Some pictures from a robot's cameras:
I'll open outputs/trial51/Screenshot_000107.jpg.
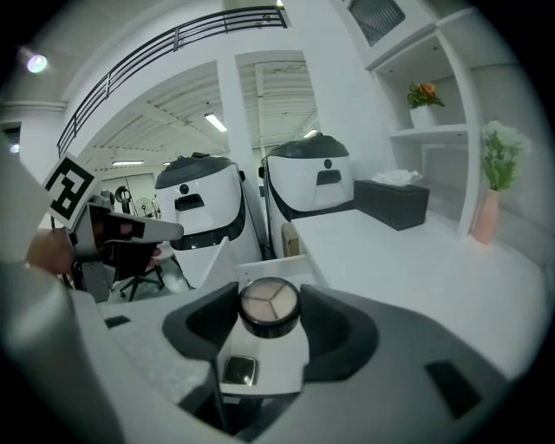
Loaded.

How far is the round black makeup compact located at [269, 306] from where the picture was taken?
Around 80 mm.
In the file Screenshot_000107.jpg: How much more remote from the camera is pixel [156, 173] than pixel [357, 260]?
It's 3369 mm deeper.
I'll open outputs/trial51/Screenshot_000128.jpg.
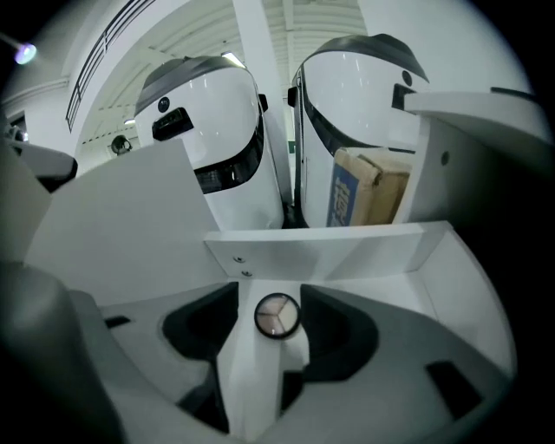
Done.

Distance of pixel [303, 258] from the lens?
It's 130 mm away.
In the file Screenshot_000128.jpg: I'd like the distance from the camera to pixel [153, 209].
Its depth is about 81 mm.
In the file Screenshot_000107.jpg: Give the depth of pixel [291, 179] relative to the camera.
About 685 mm from the camera.
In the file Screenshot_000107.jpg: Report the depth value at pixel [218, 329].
Close to 63 mm.
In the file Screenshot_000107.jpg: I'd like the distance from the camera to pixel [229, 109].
Depth: 1042 mm.
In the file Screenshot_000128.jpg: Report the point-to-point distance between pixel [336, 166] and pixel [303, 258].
201 mm
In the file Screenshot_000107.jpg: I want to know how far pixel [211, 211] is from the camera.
670 mm or so.
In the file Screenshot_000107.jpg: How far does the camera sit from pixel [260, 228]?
It's 1449 mm away.
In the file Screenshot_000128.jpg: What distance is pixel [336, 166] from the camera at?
Approximately 229 mm.
